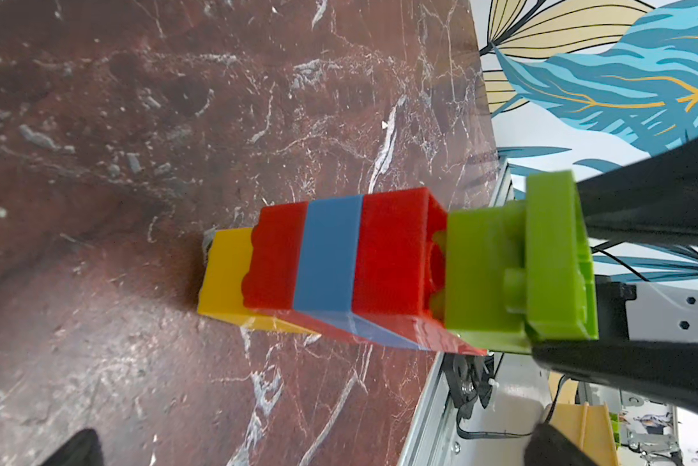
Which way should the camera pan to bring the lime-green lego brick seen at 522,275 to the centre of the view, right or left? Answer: Right
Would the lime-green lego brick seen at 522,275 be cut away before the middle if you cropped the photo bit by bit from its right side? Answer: Yes
